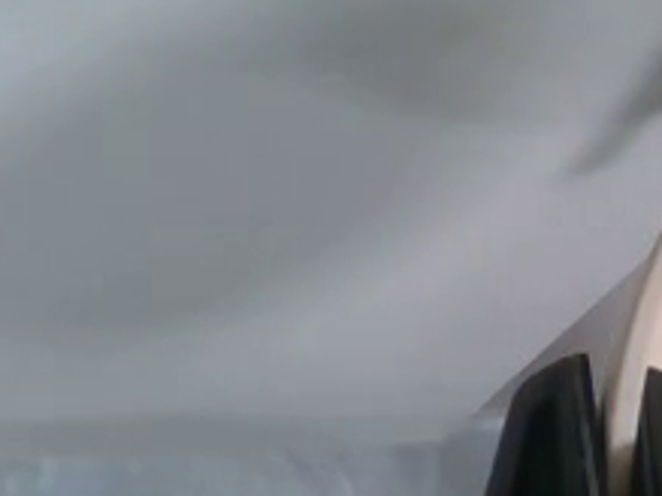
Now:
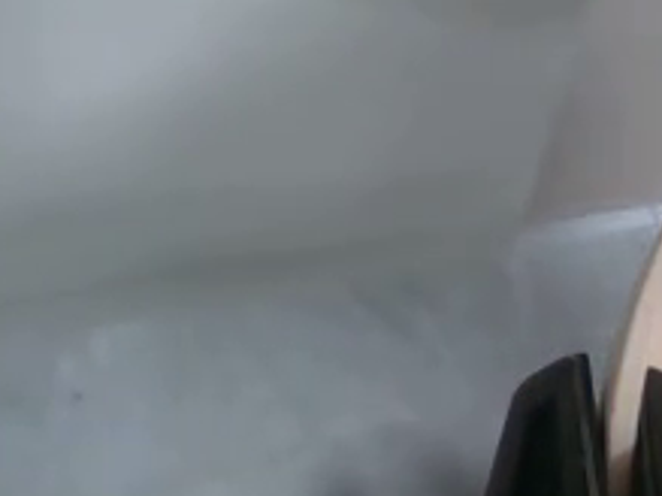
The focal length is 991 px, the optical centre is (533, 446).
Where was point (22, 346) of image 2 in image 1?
out of view
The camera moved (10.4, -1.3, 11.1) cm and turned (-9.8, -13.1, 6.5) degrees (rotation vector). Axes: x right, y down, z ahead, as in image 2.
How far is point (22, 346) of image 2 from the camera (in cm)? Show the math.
In image 1: out of view, so can't triangulate
Estimated depth ≈ 64.9 cm
